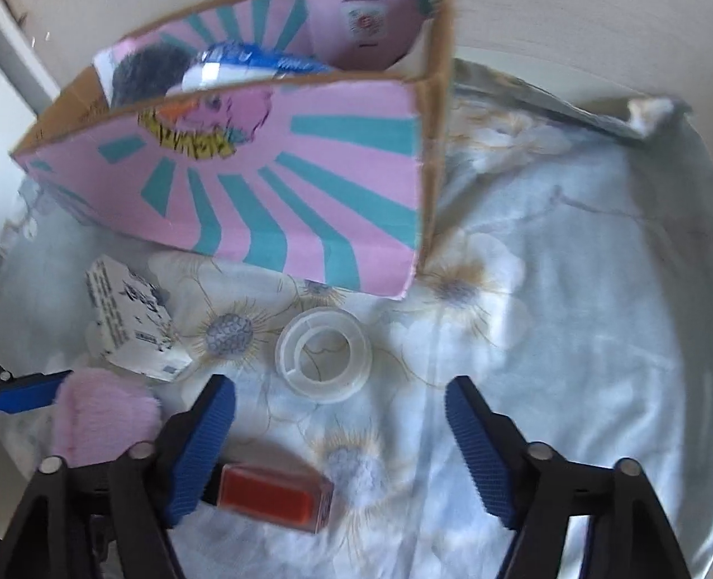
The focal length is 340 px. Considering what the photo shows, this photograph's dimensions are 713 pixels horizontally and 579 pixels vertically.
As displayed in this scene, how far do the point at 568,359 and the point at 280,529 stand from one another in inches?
5.97

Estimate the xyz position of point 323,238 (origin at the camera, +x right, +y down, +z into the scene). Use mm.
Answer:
(-14, -22, 147)

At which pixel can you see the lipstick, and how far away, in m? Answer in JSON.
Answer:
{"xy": [276, 497], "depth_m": 0.113}

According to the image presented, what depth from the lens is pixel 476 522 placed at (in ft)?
0.372

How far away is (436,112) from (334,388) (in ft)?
0.379

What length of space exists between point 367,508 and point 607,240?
18.8 cm

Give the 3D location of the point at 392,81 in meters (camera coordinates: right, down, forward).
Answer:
(0.010, -0.054, 0.077)

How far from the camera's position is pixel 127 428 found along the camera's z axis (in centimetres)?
12.4

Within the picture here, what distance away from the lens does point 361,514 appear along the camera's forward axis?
122 millimetres

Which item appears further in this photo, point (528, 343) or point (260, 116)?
point (528, 343)

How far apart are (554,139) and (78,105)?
39.7 centimetres

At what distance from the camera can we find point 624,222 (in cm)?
16.3

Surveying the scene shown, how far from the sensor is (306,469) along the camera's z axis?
0.133 metres

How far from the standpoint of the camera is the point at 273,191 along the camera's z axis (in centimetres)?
13.1

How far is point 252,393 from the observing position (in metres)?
0.151

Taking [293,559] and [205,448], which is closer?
[205,448]

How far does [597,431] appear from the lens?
0.122 m

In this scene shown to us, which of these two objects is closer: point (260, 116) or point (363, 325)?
point (260, 116)
